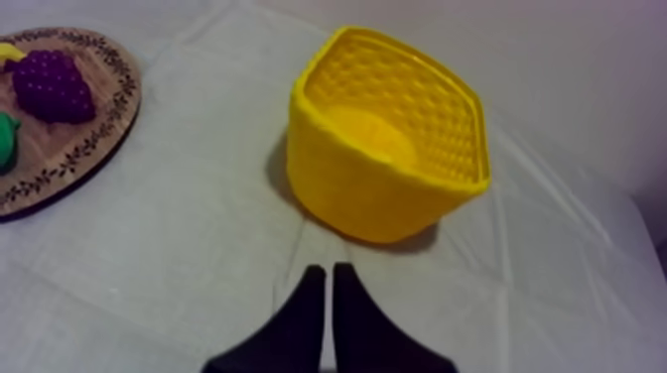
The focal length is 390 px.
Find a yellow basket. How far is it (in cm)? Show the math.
Location: (347, 188)
Edges: (294, 84), (467, 200)
Size in the image = √((467 - 294)² + (200 - 84)²) = 208 px
True size ≈ 15.9 cm
Depth = focal length · true size / size in the image = 390 · 15.9 / 208 = 29.8 cm
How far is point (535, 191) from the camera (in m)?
0.525
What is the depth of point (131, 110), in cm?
33.2
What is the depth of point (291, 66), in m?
0.492
